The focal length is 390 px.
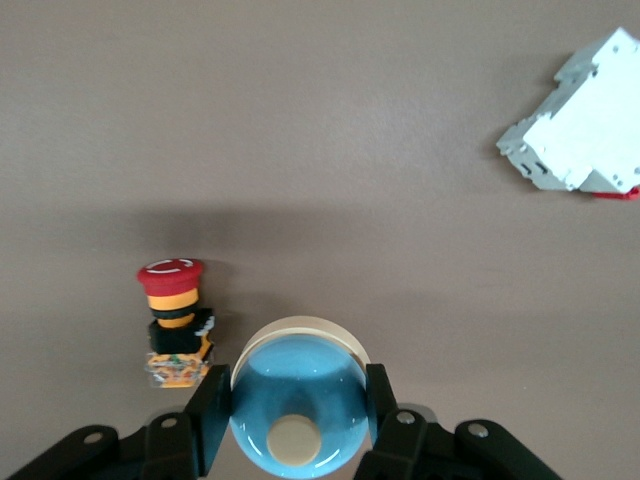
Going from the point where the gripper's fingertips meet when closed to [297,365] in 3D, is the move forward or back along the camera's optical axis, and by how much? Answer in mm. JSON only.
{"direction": "back", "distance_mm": 19}

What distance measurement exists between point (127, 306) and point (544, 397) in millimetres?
295

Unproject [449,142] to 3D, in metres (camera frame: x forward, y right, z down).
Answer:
(0.243, 0.080, -0.063)

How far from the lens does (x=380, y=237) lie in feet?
0.829

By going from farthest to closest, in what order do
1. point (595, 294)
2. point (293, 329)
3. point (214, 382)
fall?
point (595, 294), point (293, 329), point (214, 382)

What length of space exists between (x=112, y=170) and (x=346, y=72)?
16.1cm

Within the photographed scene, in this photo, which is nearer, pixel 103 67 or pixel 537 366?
pixel 103 67

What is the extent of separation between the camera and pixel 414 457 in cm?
9.4

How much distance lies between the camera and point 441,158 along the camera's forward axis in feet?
0.804

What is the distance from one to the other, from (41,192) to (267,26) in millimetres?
180

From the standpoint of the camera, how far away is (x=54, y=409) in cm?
27.3

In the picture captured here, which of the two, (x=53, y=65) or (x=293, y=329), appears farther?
(x=53, y=65)

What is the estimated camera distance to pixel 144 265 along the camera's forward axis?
25.7cm

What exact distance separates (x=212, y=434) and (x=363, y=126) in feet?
0.618

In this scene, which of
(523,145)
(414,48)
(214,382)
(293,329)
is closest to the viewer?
(214,382)

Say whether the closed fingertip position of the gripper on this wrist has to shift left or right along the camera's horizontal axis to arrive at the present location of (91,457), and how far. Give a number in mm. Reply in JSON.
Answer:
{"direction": "left", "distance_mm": 48}

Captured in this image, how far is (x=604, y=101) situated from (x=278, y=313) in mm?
226

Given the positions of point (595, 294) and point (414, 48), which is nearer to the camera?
point (414, 48)

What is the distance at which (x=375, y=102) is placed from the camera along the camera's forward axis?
0.787 ft

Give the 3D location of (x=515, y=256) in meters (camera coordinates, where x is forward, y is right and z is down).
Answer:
(0.254, 0.128, 0.010)

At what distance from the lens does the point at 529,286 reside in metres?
0.257

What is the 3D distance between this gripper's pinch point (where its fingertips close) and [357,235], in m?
0.114

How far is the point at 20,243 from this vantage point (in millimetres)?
255

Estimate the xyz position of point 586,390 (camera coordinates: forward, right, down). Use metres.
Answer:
(0.268, 0.185, 0.104)

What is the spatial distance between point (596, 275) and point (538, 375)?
0.078m

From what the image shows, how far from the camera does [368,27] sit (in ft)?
0.766

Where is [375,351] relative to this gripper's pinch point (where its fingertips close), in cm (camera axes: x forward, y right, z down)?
(10.1, 4.7, 1.5)
